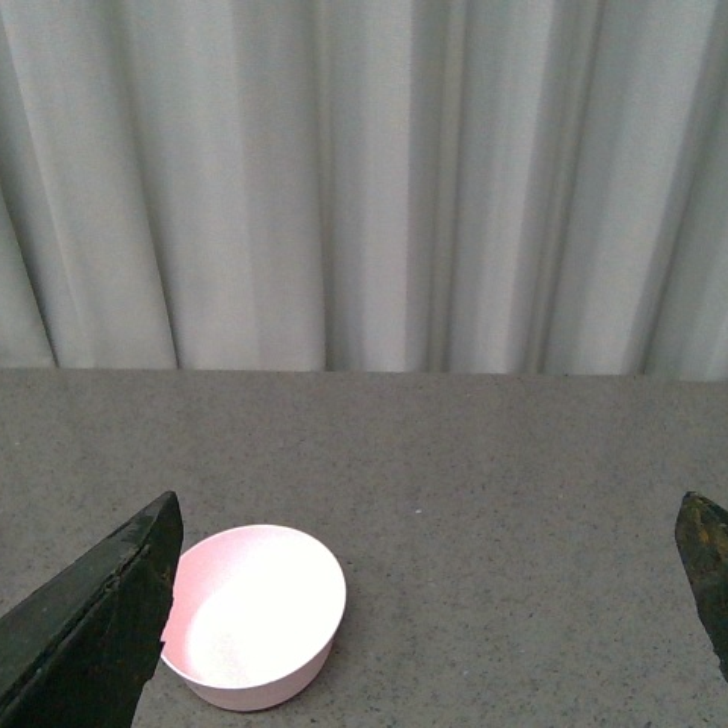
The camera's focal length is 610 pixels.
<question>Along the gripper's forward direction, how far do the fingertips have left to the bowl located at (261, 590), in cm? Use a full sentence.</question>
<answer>The forward offset of the bowl located at (261, 590) from the gripper's fingertips along the gripper's pointing direction is 22.3 centimetres.</answer>
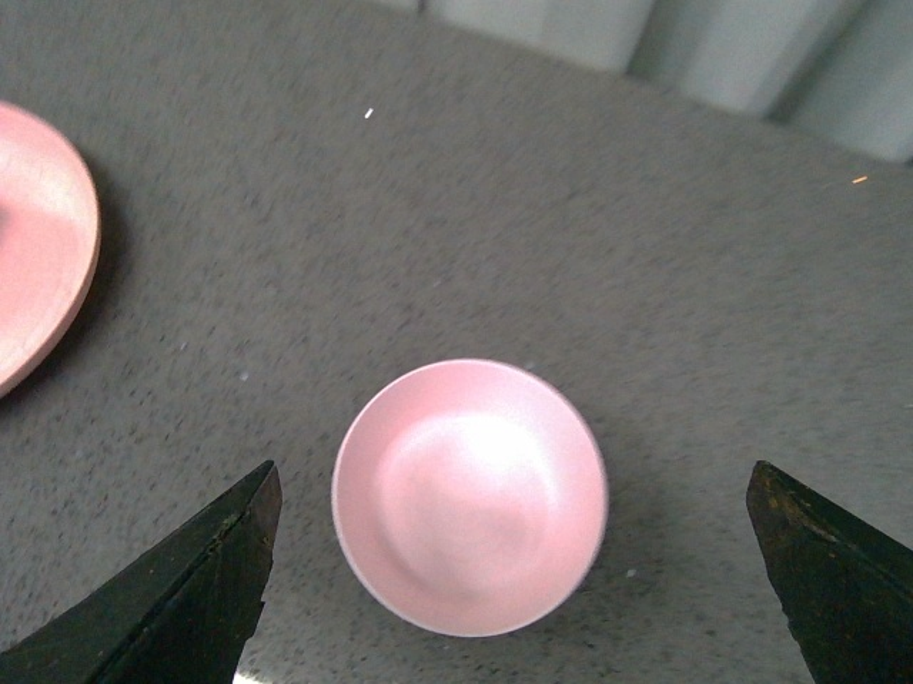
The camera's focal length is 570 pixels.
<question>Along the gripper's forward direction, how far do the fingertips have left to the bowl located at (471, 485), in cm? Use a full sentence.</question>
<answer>The forward offset of the bowl located at (471, 485) from the gripper's fingertips along the gripper's pointing direction is 14.4 centimetres.</answer>
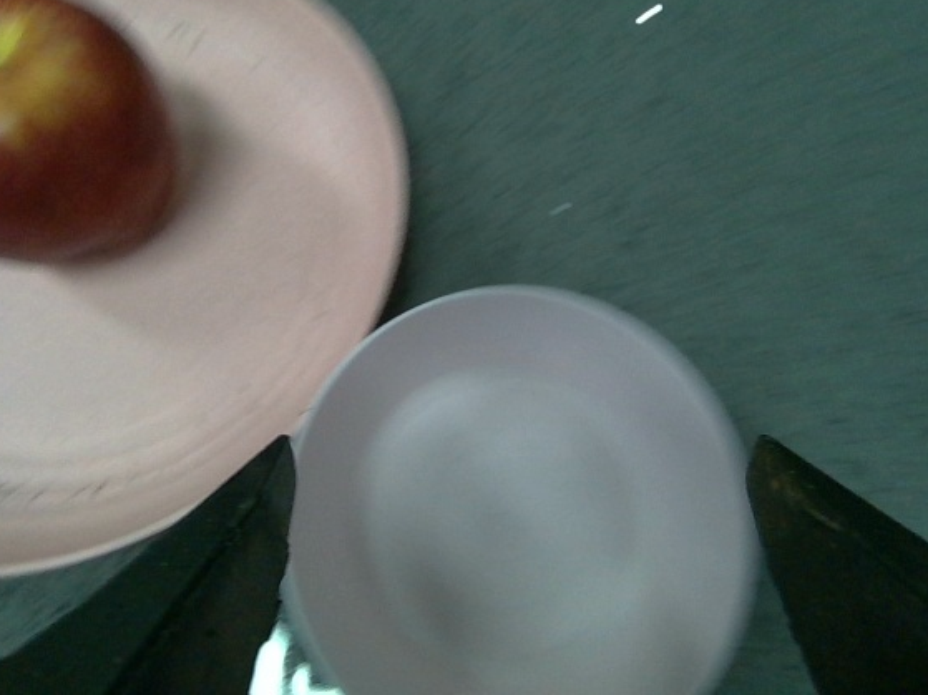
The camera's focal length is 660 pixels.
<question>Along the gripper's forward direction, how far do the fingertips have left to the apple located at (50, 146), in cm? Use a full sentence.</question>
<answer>The forward offset of the apple located at (50, 146) from the gripper's fingertips along the gripper's pointing direction is 9.9 centimetres.</answer>
